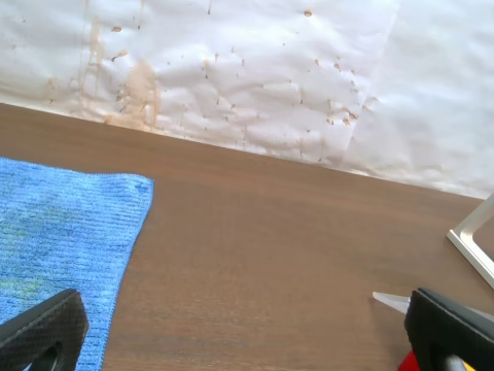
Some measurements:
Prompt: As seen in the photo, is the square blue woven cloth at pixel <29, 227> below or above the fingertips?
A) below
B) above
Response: B

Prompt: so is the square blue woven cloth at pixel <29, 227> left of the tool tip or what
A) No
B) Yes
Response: B

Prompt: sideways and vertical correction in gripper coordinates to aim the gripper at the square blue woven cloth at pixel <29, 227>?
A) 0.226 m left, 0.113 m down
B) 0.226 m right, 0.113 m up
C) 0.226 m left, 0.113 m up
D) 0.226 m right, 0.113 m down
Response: A

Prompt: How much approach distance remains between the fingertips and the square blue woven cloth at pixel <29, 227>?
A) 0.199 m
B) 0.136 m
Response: A

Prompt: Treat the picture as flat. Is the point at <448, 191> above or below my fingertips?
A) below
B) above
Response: B

